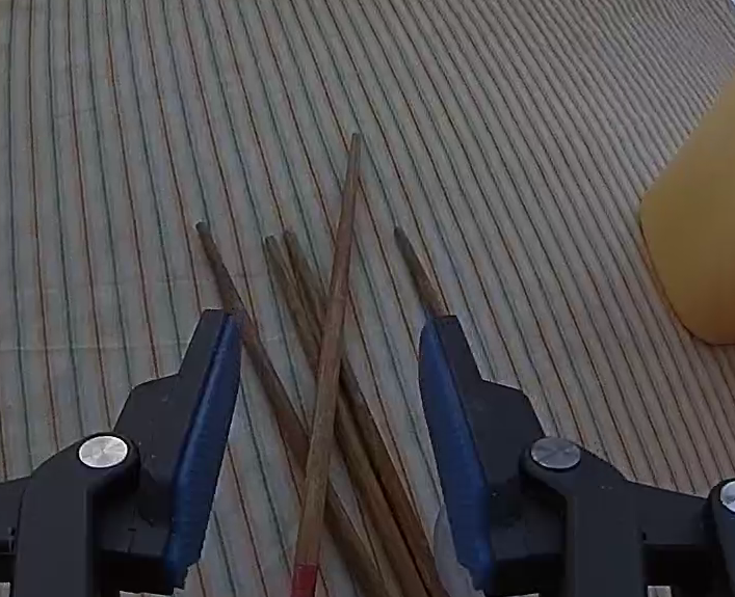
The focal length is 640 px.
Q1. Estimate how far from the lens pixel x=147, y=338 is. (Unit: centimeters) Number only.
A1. 21.0

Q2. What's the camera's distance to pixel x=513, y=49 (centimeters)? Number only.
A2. 33.6

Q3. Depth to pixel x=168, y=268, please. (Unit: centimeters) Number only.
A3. 22.3

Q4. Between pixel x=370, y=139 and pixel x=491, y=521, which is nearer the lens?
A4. pixel x=491, y=521

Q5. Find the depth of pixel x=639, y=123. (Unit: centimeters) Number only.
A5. 33.9

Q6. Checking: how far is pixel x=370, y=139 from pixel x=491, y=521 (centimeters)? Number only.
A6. 22.2

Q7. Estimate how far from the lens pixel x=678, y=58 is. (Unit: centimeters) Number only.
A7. 39.0

